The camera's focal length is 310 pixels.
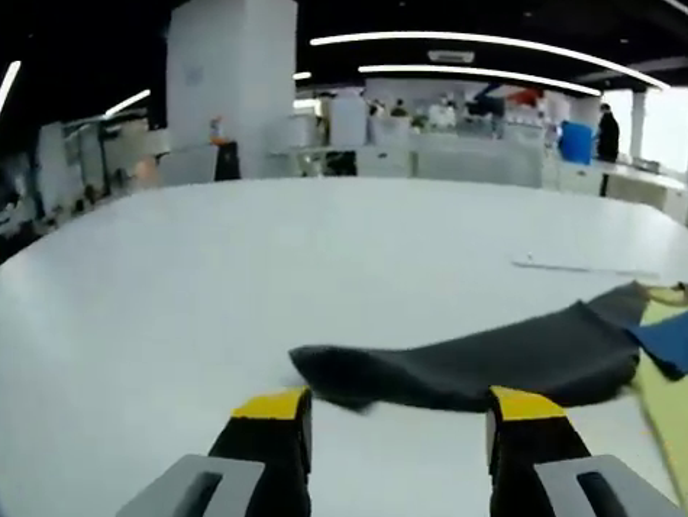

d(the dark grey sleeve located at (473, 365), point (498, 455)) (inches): 7.2
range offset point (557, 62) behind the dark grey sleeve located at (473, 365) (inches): 152.3
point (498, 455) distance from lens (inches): 2.5
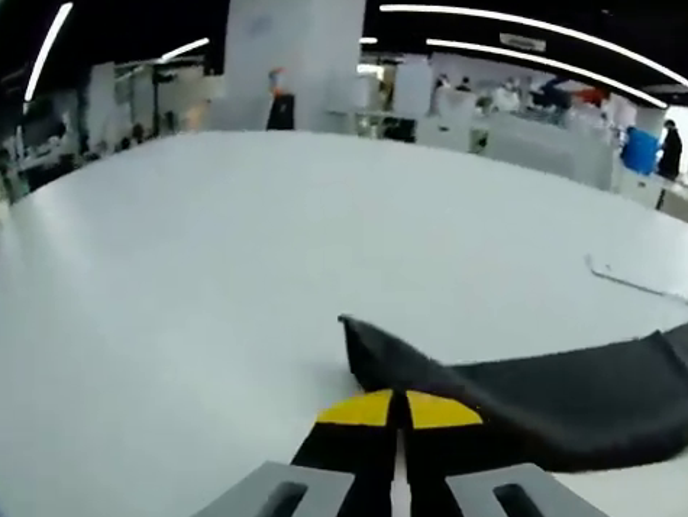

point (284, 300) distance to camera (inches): 10.3
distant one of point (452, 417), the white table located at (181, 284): white table located at (181, 284)
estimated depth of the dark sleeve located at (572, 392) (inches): 6.1
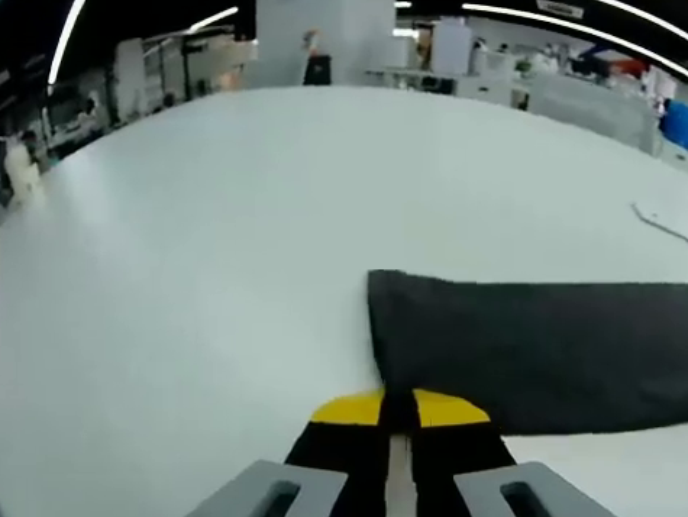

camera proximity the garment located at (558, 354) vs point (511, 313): garment located at (558, 354)
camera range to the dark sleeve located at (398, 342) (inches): 5.6
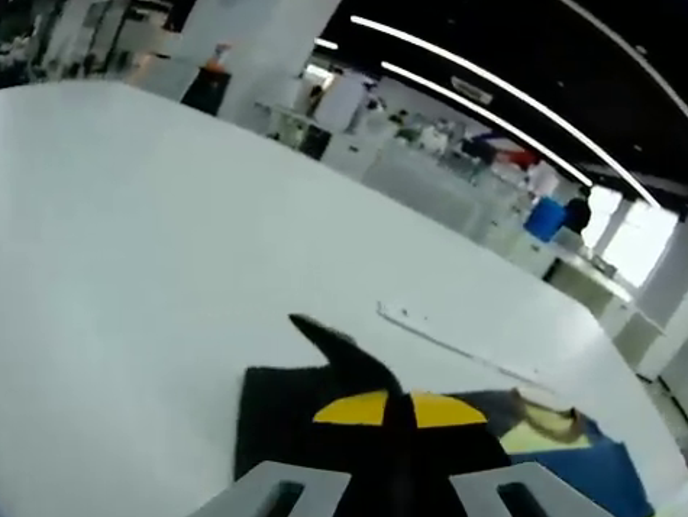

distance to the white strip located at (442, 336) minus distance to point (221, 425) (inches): 7.9
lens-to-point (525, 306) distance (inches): 23.6
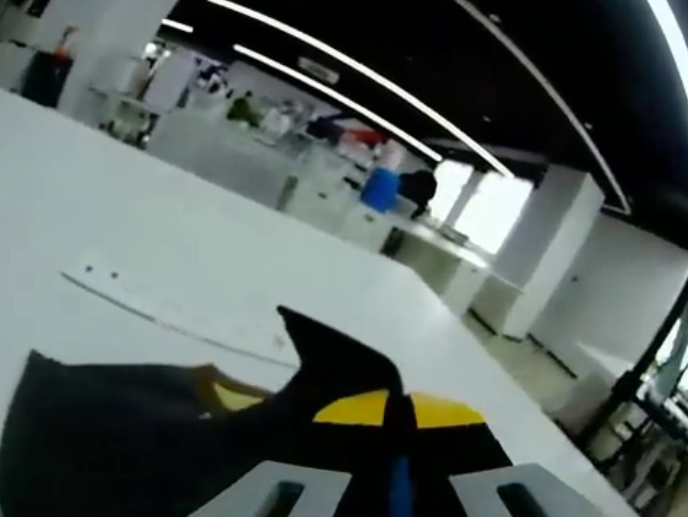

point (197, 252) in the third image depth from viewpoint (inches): 8.7
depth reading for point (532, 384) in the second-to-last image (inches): 13.5
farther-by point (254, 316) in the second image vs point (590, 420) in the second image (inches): 4.4
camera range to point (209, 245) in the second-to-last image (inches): 13.7
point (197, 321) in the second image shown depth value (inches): 9.2
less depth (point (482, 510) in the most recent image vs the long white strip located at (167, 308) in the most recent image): point (482, 510) in the most recent image
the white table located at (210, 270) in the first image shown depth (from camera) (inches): 17.7
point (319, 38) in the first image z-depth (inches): 171.8
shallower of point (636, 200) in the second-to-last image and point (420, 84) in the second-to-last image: point (636, 200) in the second-to-last image
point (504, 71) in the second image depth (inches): 187.9
